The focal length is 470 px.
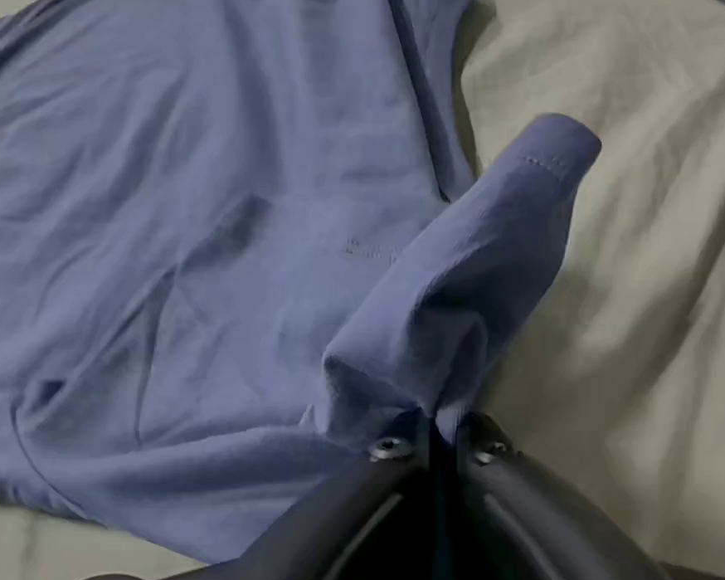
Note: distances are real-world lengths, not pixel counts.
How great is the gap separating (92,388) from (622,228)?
0.229 m

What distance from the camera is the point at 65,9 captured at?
34.2cm

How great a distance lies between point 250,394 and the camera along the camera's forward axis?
0.163 meters

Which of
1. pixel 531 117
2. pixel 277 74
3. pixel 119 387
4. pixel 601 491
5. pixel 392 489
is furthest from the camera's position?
pixel 277 74

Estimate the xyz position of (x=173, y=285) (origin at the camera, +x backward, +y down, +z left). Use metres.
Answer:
(-0.191, 0.000, 0.080)

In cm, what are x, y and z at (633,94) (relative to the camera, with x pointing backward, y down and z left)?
(-20.1, -10.0, -13.9)

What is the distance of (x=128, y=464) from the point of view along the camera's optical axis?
0.152 m

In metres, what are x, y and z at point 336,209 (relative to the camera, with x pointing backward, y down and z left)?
(-0.187, -0.032, 0.011)

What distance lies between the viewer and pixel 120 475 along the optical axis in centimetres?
15.1

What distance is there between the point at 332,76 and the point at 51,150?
0.622ft

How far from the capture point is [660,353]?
0.150 meters

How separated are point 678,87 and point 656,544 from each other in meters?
0.224

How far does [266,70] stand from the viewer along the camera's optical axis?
24.9 cm

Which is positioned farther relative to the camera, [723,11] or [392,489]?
[723,11]

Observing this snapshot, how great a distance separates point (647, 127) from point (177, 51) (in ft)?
0.956

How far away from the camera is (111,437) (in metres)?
0.167

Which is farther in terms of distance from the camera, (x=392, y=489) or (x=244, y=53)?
(x=244, y=53)

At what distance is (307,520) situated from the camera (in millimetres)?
75

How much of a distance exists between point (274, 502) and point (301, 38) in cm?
22.5

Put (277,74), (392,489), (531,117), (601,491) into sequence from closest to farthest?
(392,489)
(601,491)
(531,117)
(277,74)

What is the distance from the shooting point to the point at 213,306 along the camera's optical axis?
185 millimetres

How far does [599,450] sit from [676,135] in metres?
0.155

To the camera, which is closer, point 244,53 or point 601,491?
point 601,491
